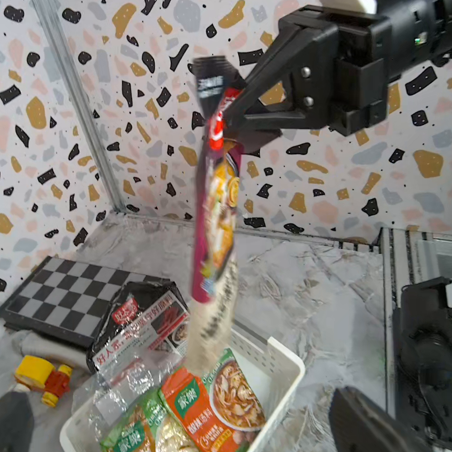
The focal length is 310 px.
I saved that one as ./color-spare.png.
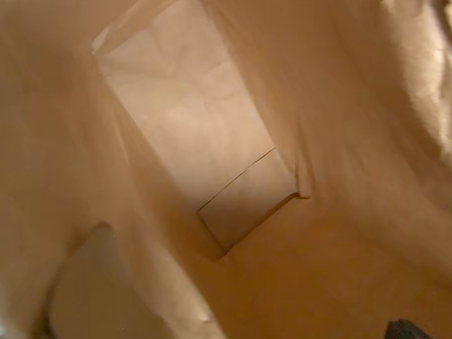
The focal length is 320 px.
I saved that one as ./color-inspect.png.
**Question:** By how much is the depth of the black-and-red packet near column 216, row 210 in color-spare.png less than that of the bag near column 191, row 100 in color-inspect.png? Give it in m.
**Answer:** 0.042 m

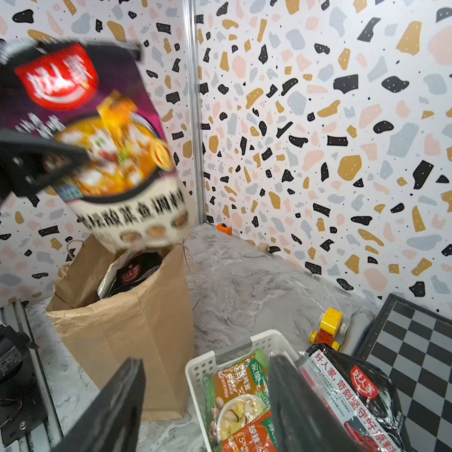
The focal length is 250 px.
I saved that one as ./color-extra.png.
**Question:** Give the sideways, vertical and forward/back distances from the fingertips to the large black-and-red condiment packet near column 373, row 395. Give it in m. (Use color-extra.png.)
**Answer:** 0.241 m right, 0.283 m down, 0.165 m forward

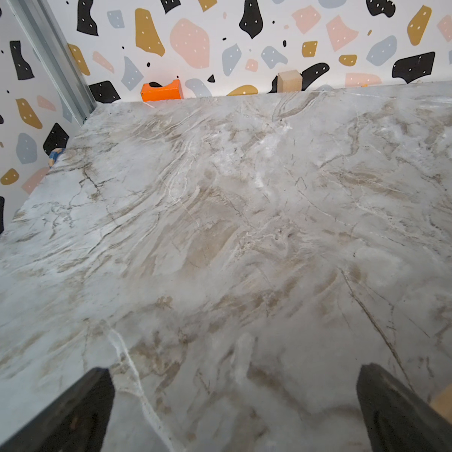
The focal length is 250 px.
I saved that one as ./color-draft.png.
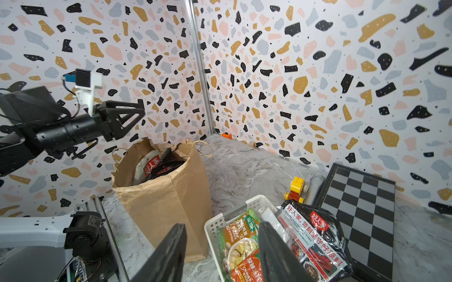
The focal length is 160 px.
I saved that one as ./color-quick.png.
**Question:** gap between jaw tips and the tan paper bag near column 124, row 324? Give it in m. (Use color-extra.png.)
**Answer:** 0.309 m

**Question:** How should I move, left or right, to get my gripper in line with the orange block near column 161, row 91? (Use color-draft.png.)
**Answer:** left

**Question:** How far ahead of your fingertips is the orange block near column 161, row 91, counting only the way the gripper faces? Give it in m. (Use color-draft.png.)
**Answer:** 0.376 m

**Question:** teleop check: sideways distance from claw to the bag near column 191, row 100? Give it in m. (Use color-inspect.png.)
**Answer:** 0.036 m left

